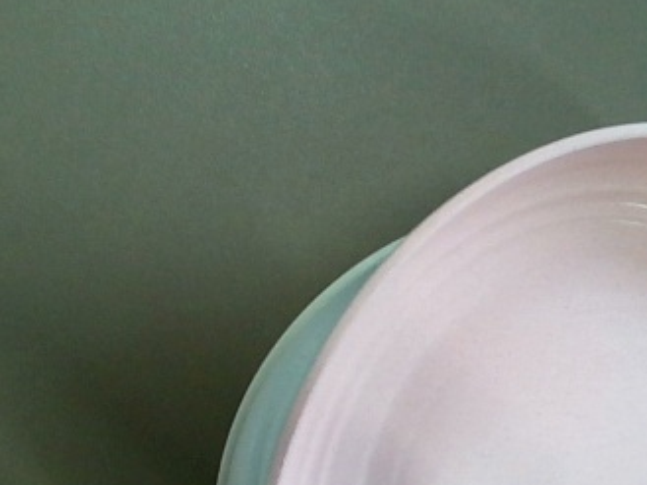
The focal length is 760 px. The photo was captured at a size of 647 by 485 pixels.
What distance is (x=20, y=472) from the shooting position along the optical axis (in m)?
0.235

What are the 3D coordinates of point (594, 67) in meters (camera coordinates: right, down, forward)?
(0.084, -0.054, 0.243)

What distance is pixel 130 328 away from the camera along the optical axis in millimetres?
235

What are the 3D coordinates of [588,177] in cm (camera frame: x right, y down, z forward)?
(6.1, -1.5, 17.8)

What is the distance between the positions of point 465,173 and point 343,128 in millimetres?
41

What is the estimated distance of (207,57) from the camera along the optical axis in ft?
0.758

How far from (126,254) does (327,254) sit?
62mm

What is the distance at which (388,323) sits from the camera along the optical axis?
16.8 centimetres

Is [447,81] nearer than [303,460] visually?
No

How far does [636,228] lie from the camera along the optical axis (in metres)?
0.185

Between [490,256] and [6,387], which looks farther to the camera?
[6,387]

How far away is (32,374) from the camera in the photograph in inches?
9.17

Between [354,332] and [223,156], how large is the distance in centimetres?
9.1

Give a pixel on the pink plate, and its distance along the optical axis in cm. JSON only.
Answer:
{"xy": [616, 432], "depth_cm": 18.5}

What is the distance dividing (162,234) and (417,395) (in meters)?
0.101

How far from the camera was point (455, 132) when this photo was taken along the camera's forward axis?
0.241 m

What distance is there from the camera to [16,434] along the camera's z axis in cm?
23.4

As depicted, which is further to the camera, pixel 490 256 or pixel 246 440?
pixel 246 440
